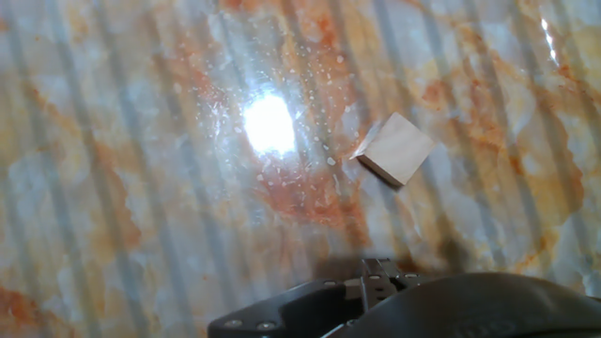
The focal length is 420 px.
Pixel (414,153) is 1.9 inches above the tabletop.
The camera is 16.9 inches above the tabletop.
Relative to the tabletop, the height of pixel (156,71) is 0.0 inches.
